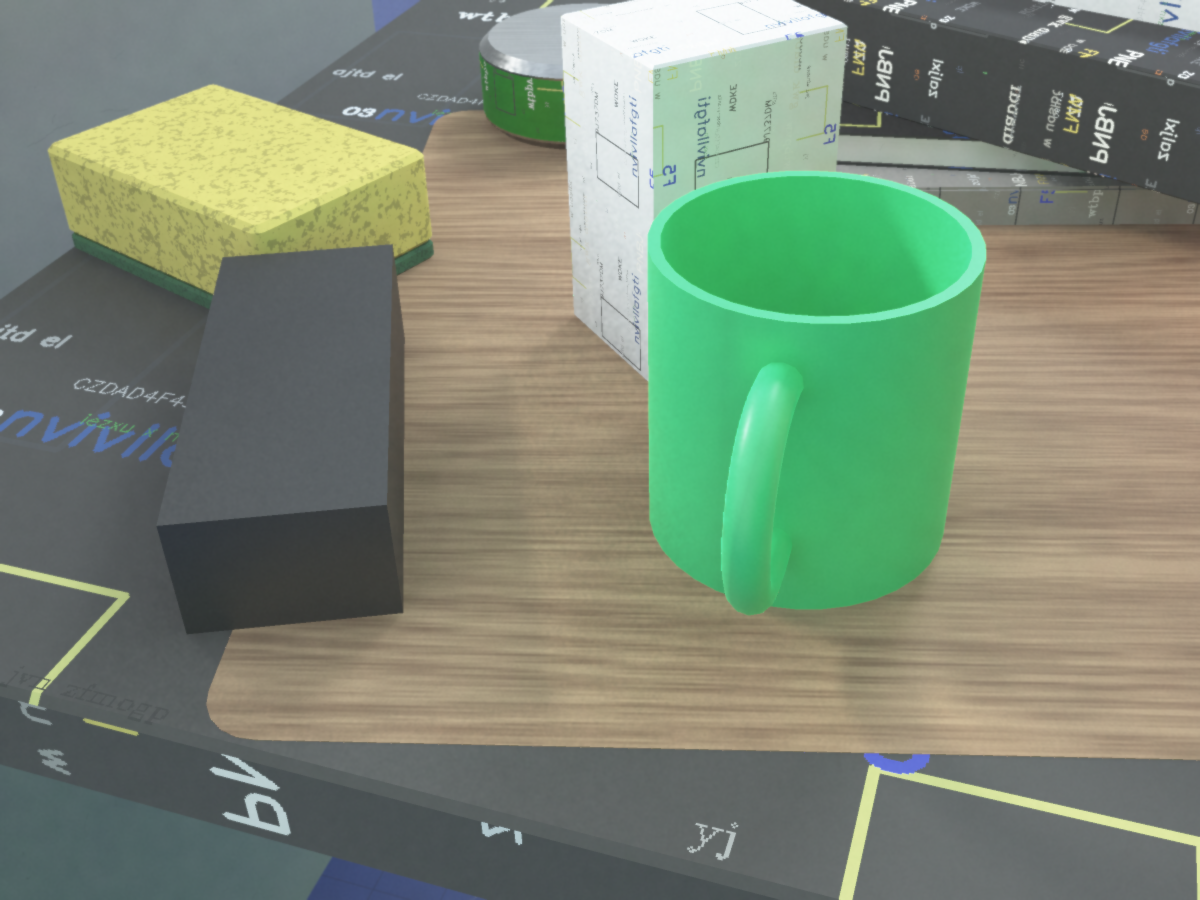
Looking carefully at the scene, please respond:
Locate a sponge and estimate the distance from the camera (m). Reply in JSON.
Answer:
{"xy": [235, 189], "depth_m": 0.427}

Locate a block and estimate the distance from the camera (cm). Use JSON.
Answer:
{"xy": [292, 446], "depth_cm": 32.1}

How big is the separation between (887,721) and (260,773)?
0.442 feet

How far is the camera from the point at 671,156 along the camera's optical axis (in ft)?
1.175

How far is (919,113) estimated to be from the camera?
0.485m

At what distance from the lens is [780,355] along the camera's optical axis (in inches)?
10.99

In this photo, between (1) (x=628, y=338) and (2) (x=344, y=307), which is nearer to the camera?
(2) (x=344, y=307)

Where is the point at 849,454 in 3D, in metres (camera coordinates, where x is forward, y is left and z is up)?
(0.292, -0.054, -0.001)

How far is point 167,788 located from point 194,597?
43mm

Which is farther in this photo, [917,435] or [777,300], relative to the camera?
[777,300]

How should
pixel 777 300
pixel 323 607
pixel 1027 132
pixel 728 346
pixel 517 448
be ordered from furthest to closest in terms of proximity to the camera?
pixel 1027 132, pixel 517 448, pixel 777 300, pixel 323 607, pixel 728 346

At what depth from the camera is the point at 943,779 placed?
0.904 ft

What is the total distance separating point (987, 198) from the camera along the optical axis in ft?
1.552

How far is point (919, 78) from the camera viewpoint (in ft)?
1.570

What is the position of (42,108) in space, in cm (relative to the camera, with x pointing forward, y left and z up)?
(64.5, 26.7, 16.4)

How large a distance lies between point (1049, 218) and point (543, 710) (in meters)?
0.286

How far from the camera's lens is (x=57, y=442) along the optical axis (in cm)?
38.4

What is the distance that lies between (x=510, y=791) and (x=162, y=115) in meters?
0.311

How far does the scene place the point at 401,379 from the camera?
0.391 meters
